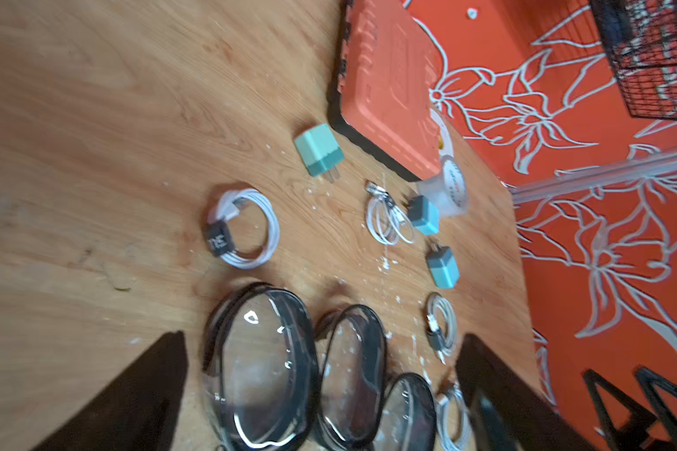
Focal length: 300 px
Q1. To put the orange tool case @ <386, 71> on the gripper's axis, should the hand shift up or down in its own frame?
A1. Shift up.

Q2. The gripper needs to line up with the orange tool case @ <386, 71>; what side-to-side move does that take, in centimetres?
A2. Looks like 8.0 centimetres right.

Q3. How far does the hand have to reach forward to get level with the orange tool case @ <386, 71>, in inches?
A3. Roughly 13.5 inches.

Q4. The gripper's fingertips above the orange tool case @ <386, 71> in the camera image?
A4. No.

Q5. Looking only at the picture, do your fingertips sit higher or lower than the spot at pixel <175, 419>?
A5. In the picture, the fingertips appear higher than the spot at pixel <175, 419>.

